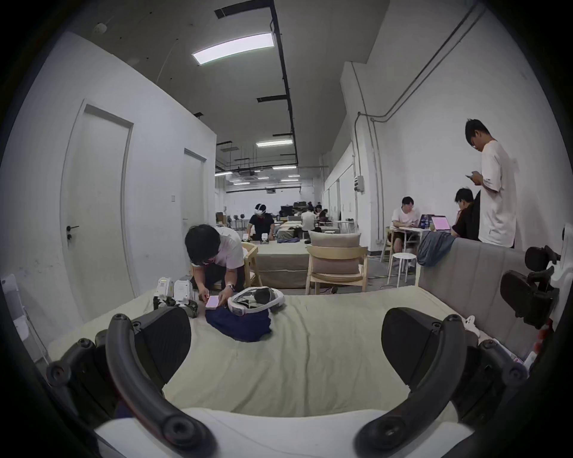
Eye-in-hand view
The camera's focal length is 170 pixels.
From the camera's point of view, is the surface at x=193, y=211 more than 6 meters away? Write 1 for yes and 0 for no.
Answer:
0
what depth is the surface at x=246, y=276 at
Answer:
~1.23 meters
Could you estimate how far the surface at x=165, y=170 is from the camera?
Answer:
~2.05 meters
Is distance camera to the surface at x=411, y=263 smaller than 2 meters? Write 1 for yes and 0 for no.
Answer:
0
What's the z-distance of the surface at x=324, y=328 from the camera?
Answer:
~0.66 meters
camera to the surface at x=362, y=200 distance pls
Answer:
~3.86 meters
